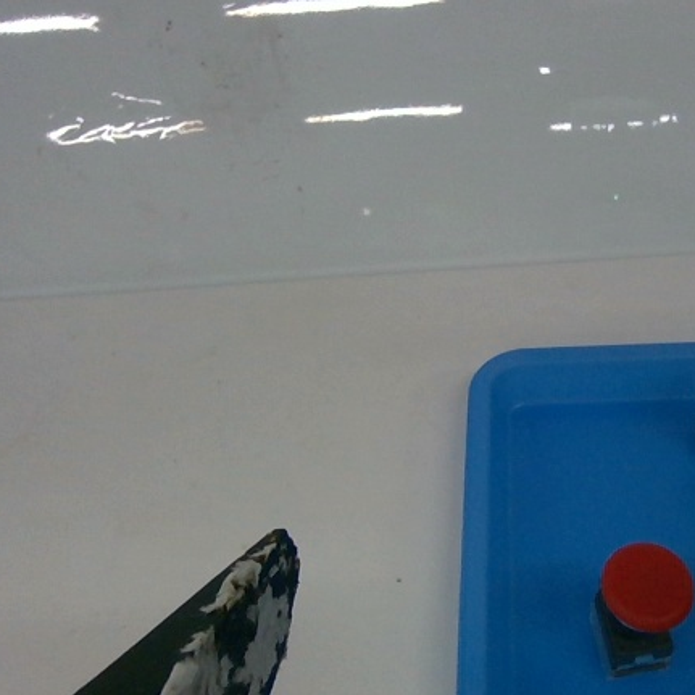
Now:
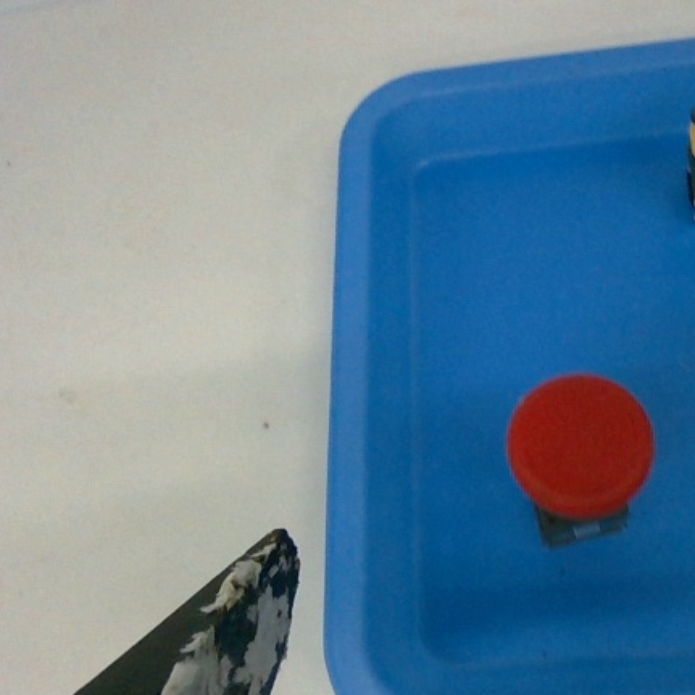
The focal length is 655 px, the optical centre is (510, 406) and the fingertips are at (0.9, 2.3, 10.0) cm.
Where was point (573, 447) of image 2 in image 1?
[644, 585]
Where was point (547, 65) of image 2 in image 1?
[605, 350]
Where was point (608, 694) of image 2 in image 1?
out of view
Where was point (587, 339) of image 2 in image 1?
[637, 531]
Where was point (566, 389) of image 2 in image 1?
[638, 549]
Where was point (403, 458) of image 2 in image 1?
[506, 609]
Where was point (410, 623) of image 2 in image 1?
out of view
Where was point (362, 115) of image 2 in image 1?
[484, 372]
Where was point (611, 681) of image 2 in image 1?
out of view
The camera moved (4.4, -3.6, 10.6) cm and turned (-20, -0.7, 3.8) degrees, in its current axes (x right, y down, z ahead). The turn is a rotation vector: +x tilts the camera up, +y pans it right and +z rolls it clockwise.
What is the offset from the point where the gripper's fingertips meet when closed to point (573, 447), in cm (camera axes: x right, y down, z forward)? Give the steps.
Same point in image 1: (644, 585)
Lens distortion: small
With the camera's turn undone = (644, 585) rotated by (20, 0.7, -3.8) degrees = (652, 343)
Shift in y = 343 - 447 = -104 px
Pixels from centre = 343 - 406 = -63 px
Depth = (focal length * move down - pixels from centre * move ahead) / shift = (655 * (-3.6) - (-63) * 10.6) / (-104) = (-2358 - (-667.8)) / (-104) = -1690.2 / (-104) = 16.3 cm
Right of the camera = (x - centre x) * depth / focal length = (573 - 510) * 16.3 / 655 = 1.6 cm
Down from the camera = (y - centre y) * depth / focal length = (447 - 406) * 16.3 / 655 = 1.0 cm
Offset = (right, down, depth) - fingertips = (1.6, 1.0, 16.3) - (0.9, 2.3, 10.0) = (0.7, -1.3, 6.3) cm
Between the fingers? no
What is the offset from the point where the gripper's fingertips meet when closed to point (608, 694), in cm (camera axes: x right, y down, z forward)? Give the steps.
Same point in image 1: out of view, so can't triangulate
Depth ~ 19.3 cm
Right of the camera = (x - centre x) * depth / focal length = (608 - 510) * 19.3 / 655 = 2.9 cm
Down from the camera = (y - centre y) * depth / focal length = (694 - 406) * 19.3 / 655 = 8.5 cm
Offset = (right, down, depth) - fingertips = (2.9, 8.5, 19.3) - (0.9, 2.3, 10.0) = (2.0, 6.2, 9.3) cm
Between the fingers? no
